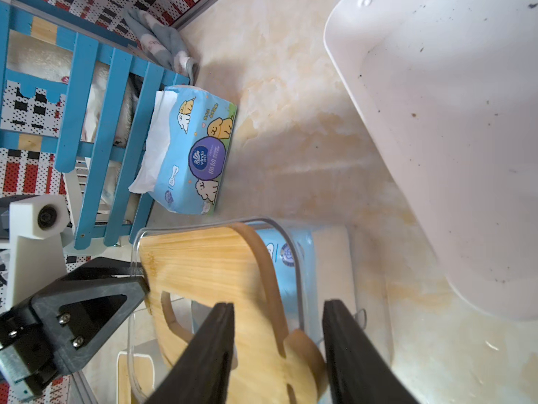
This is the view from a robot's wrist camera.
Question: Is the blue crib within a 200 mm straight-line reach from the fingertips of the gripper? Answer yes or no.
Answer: No.

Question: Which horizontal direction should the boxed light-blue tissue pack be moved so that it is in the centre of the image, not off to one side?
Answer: Right.

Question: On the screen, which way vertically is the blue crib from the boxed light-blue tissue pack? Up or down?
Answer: Up.

